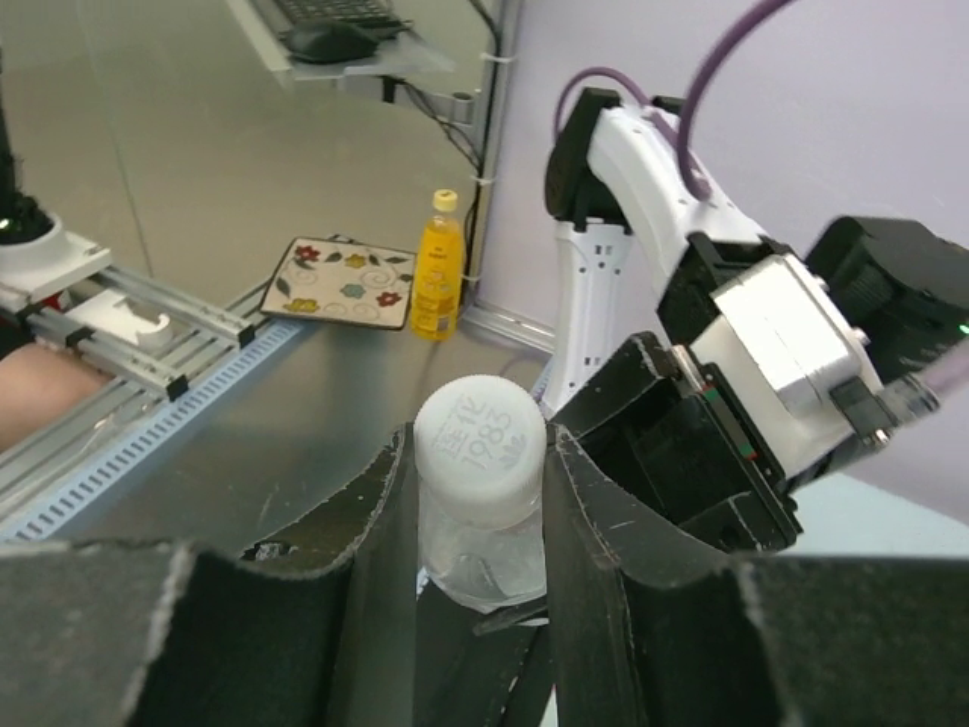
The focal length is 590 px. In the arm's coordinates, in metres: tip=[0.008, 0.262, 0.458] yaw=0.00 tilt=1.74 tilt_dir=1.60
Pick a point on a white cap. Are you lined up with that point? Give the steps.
White cap: pixel (479, 430)
Spot straight below the gripper: (486, 434)
Error right in the picture ≈ -0.004 m
Error up in the picture ≈ -0.011 m
Picture right, in the arm's axes = (cos(yaw), sin(yaw)) = (cos(0.00), sin(0.00)) = (1.000, 0.000)
Picture up, in the arm's axes = (-sin(yaw), cos(yaw)) = (0.000, 1.000)
Move = error right × picture right + error up × picture up = -0.004 × (1.000, 0.000) + (-0.011) × (0.000, 1.000) = (-0.004, -0.011) m
Target = tip + move = (0.008, 0.262) + (-0.004, -0.011) = (0.004, 0.251) m
Distance to move = √((-0.004)² + (-0.011)²) = 0.012 m
Lined up (within 0.02 m)? 0.012 < 0.02, so yes
